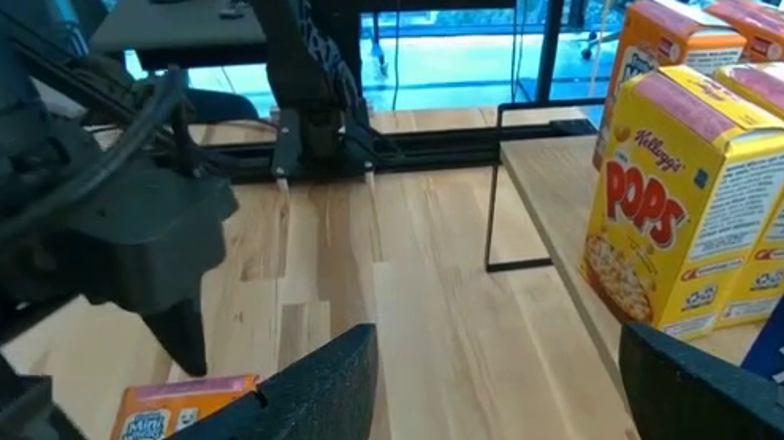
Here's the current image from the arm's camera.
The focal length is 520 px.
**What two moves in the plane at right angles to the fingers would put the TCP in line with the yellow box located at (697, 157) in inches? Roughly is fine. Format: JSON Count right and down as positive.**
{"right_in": 3, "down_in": -1}

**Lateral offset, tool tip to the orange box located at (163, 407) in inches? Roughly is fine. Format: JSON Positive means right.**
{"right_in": -6}

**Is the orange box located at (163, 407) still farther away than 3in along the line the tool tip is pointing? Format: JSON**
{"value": true}

